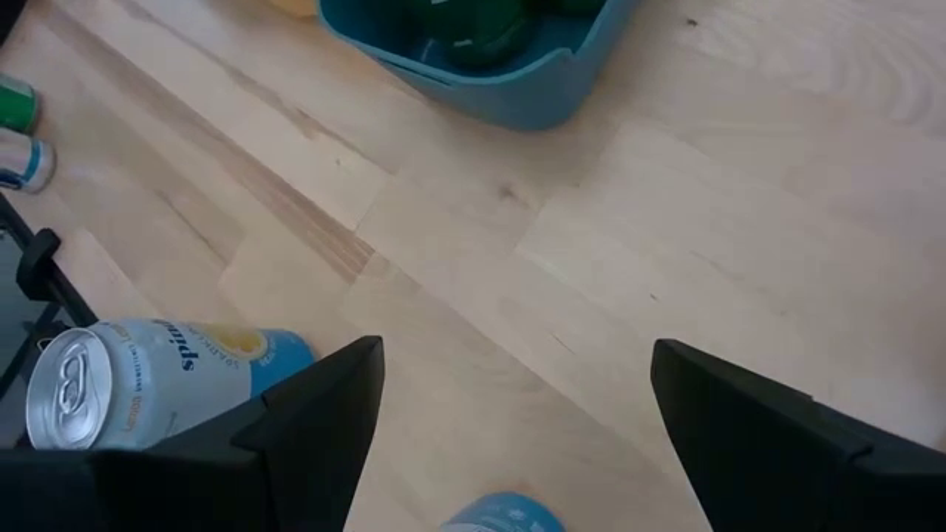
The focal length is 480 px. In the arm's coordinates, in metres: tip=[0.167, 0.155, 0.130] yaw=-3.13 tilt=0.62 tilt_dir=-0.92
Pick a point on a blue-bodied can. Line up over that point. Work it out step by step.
Blue-bodied can: at (136, 377)
Spot straight below the gripper: (608, 338)
Gap right in the image ≈ -0.172 m
Gap up in the image ≈ -0.016 m
Image right, in the arm's axes = (cos(yaw), sin(yaw)) = (cos(-3.13), sin(-3.13)) = (-1.000, -0.012)
Image up, in the arm's axes = (-sin(yaw), cos(yaw)) = (0.012, -1.000)
Move = gap right · image right + gap up · image up = -0.172 · (-1.000, -0.012) + (-0.016) · (0.012, -1.000) = (0.172, 0.018) m
New position = tip + move = (0.167, 0.155) + (0.172, 0.018) = (0.339, 0.173) m
Distance to move = √(0.172² + 0.018²) = 0.173 m
Lined up before the move (within 0.02 m)? 0.173 ≥ 0.02, so no
